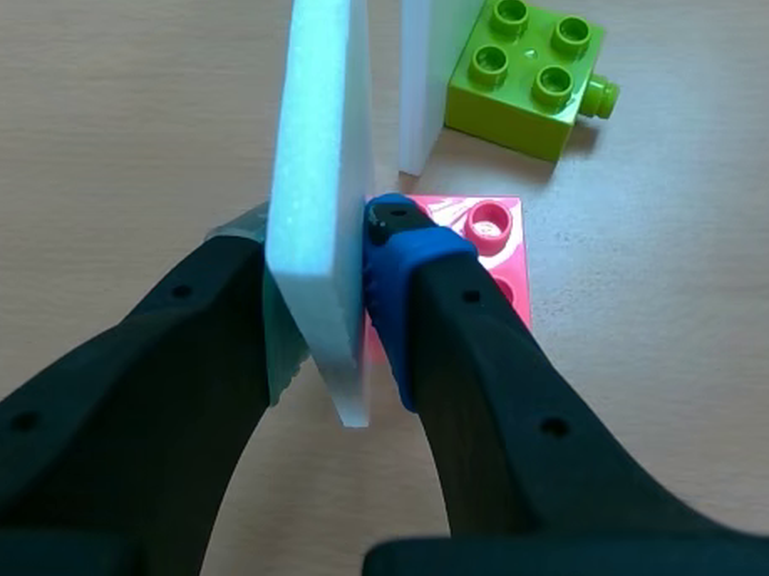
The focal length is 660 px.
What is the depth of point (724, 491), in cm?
14.4
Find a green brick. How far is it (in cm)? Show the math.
Location: (525, 72)
Endpoints: (511, 149), (558, 13)
Size in the image = √((558 − 511)² + (149 − 13)²) = 144 px
Actual size ≈ 3.7 cm
Depth = focal length × actual size / size in the image = 660 × 3.7 / 144 = 17.0 cm
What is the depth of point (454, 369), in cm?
8.0
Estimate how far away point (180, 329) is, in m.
0.082
